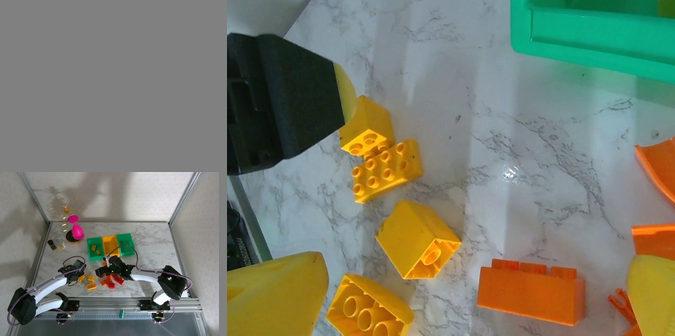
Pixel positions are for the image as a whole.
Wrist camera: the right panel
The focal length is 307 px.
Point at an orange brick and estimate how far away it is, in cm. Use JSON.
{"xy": [531, 293], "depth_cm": 14.3}
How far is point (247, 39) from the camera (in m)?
0.138
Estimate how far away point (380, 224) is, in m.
0.242
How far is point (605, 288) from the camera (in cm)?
15.7
